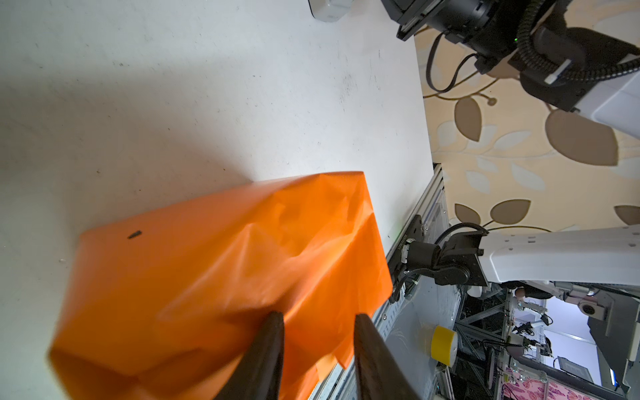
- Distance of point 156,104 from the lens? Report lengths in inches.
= 6.4
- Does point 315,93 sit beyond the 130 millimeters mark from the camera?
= yes
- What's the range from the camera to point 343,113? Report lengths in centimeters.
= 32.2
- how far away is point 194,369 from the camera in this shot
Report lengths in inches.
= 3.1
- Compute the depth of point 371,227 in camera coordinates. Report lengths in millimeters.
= 131
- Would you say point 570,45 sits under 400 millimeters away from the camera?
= yes
